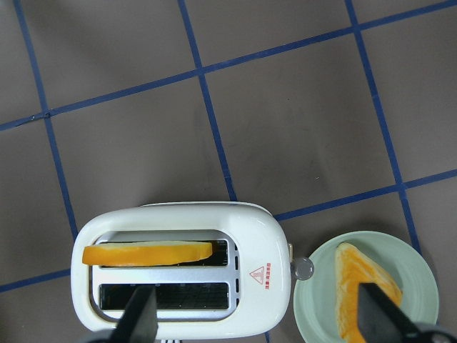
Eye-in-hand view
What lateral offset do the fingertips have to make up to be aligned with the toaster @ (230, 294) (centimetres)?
1.1 cm to the left

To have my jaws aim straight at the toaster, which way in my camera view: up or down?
down

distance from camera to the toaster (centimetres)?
approx. 32.8 cm

